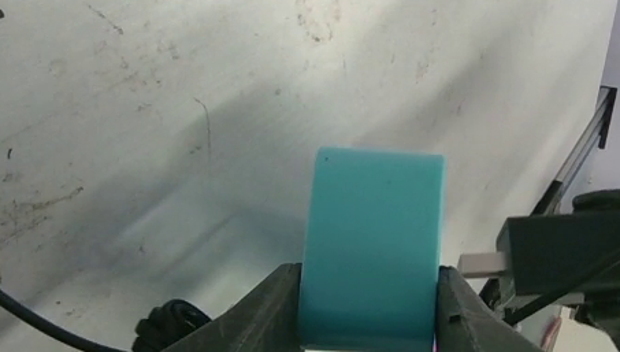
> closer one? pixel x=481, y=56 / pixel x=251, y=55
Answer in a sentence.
The nearer to the camera, of pixel x=481, y=56 and pixel x=251, y=55, is pixel x=251, y=55.
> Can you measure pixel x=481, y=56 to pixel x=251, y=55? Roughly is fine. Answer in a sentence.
Taking depth into account, pixel x=481, y=56 and pixel x=251, y=55 are 0.19 m apart.
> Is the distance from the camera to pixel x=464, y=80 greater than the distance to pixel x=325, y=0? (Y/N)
Y
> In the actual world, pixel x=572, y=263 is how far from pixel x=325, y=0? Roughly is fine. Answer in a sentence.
Between pixel x=572, y=263 and pixel x=325, y=0, the distance is 0.12 m.
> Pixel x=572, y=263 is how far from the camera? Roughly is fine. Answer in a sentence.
The depth at pixel x=572, y=263 is 0.17 m.
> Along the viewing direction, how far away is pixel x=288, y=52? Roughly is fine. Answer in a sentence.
Pixel x=288, y=52 is at a depth of 0.19 m.
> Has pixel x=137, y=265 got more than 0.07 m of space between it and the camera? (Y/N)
Y
